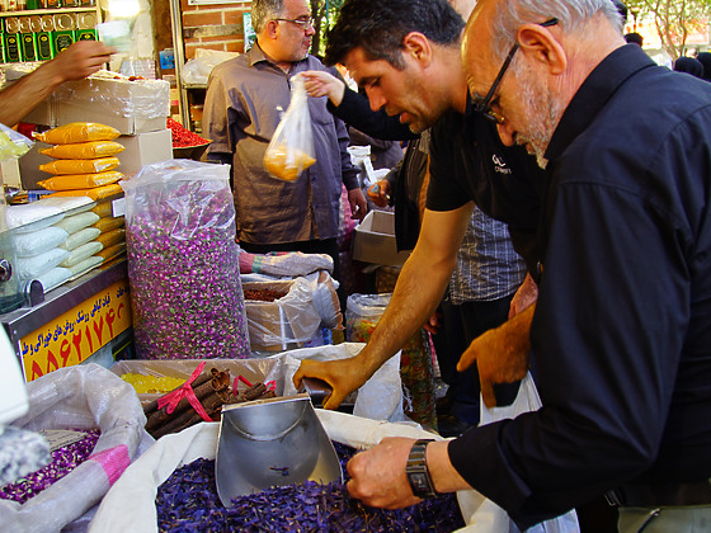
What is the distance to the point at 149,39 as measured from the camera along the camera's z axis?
5.30 m

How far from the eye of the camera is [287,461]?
5.45ft

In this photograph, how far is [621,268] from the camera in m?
0.91

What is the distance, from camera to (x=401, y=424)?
1673 millimetres

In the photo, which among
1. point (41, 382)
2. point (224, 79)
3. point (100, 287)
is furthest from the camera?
point (224, 79)

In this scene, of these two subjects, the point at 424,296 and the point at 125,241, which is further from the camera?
the point at 125,241

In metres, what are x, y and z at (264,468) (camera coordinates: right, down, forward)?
(-0.21, 0.46, 1.65)

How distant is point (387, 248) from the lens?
4.14m

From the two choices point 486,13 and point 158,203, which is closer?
point 486,13

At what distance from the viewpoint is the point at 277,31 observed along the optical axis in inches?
153

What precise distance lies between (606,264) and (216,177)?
1789 millimetres

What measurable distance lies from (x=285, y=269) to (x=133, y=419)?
60.5 inches

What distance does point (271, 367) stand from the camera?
2.29 m

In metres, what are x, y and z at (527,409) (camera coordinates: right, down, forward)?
(0.36, 0.30, 1.50)

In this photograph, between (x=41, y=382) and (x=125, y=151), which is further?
(x=125, y=151)

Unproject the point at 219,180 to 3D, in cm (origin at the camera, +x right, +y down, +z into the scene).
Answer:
(-47, -30, 248)

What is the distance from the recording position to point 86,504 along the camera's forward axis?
1.43m

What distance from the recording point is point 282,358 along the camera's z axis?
2291 mm

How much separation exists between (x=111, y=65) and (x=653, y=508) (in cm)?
304

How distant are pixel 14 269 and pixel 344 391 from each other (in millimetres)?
937

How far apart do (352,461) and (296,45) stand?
9.98 feet

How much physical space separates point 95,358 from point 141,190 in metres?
0.57

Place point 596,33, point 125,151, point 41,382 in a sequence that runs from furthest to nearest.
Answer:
point 125,151, point 41,382, point 596,33
